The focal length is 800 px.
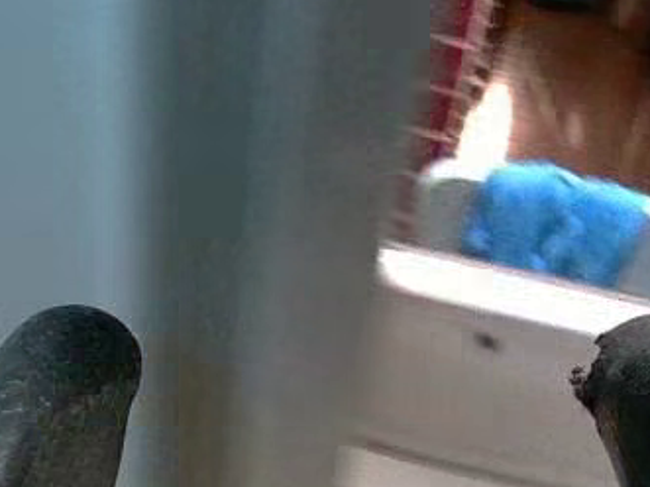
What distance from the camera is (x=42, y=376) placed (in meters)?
0.076

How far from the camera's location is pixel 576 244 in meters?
0.640

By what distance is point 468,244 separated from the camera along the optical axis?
2.231 feet

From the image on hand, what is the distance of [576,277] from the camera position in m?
0.651

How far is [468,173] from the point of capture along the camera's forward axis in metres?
0.671

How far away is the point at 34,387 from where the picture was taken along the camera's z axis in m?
0.073

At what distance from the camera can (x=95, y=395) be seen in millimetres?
81

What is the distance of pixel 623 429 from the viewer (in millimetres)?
95
